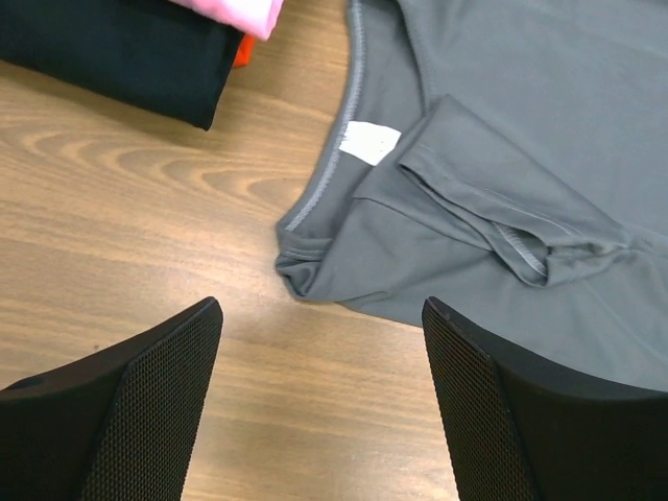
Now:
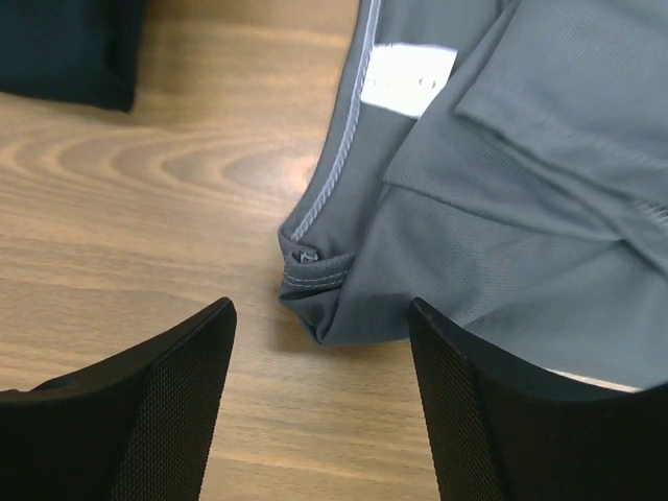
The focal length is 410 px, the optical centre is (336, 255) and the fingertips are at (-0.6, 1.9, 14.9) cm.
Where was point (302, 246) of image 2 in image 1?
[293, 234]
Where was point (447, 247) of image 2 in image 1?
[392, 237]
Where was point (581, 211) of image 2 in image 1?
[469, 229]
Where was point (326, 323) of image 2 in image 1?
[310, 282]
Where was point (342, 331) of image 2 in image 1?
[320, 288]
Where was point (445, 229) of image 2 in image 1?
[393, 225]
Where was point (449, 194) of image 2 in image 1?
[396, 206]
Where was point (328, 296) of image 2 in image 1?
[312, 265]
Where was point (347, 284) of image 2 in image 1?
[326, 257]
